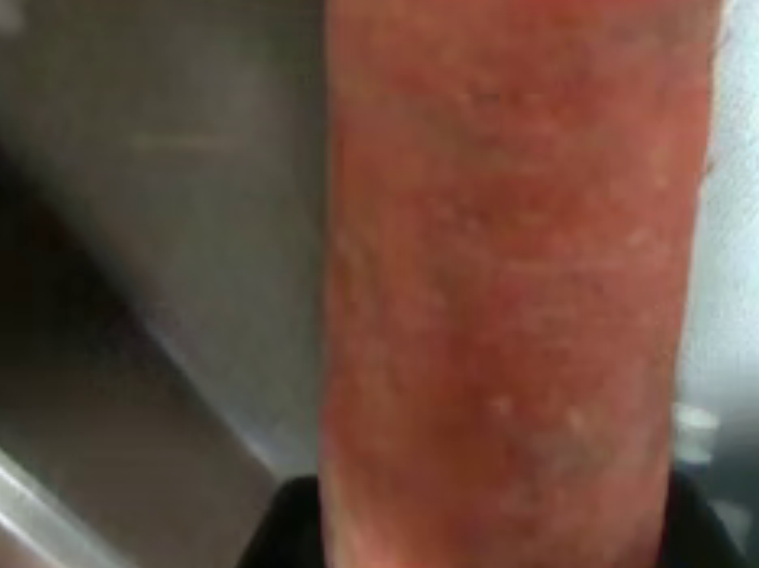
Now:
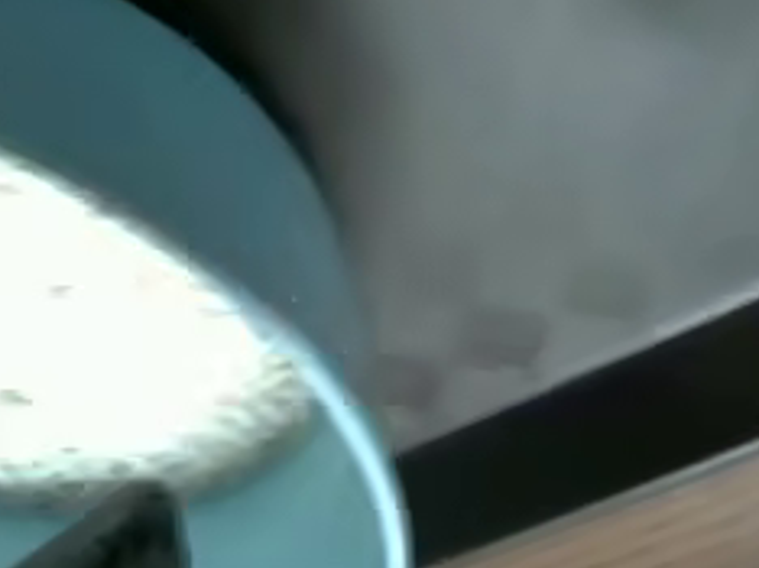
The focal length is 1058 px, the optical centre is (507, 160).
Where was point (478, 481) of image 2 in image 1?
out of view
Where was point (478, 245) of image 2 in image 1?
out of view
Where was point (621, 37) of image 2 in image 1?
out of view
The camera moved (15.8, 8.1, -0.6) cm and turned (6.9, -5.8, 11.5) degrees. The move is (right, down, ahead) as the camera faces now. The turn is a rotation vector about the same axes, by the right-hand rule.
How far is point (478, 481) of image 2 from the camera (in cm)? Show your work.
In image 1: out of view, so can't triangulate
Estimated depth ≈ 16.3 cm
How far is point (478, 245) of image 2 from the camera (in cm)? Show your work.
In image 1: out of view, so can't triangulate
Estimated depth ≈ 14.2 cm
